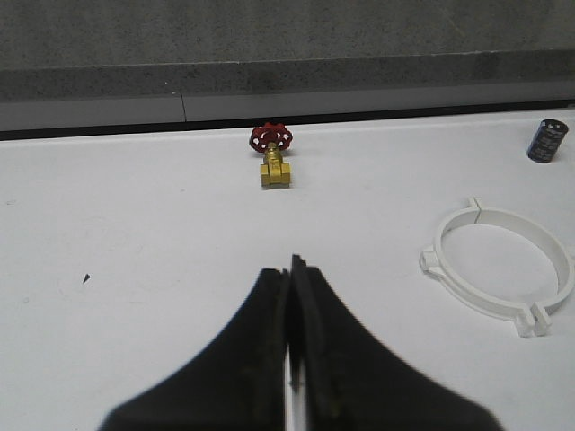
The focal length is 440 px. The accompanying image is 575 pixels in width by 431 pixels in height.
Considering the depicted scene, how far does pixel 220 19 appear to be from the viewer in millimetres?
610

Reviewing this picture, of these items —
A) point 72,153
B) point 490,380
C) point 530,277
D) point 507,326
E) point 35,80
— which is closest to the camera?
point 490,380

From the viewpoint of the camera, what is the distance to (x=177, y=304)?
0.394 metres

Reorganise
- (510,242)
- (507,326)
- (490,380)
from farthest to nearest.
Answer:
1. (510,242)
2. (507,326)
3. (490,380)

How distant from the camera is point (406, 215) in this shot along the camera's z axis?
47.7 centimetres

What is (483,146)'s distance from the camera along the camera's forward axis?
0.563m

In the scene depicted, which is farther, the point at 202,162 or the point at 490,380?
the point at 202,162

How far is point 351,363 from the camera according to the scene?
7.2 centimetres

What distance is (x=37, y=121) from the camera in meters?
0.561

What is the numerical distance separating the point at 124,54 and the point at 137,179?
152mm

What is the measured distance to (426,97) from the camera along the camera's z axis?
59.7 centimetres

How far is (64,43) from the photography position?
1.800ft

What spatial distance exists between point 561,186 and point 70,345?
1.724 feet

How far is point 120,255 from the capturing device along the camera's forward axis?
0.433 meters

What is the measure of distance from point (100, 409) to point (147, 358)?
4.7 centimetres

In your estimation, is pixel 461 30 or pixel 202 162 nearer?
pixel 202 162

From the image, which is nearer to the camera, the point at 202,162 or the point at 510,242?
the point at 510,242

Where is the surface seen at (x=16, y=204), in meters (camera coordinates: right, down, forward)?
(-0.295, 0.009, 0.483)

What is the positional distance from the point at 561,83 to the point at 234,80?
17.52 inches

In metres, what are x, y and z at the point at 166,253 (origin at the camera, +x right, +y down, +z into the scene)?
(-0.120, 0.057, 0.436)

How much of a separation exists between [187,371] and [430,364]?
1.094 feet

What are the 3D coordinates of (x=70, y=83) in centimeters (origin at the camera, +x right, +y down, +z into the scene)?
(-25.4, -13.2, 51.9)

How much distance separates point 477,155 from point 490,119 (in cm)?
8.8
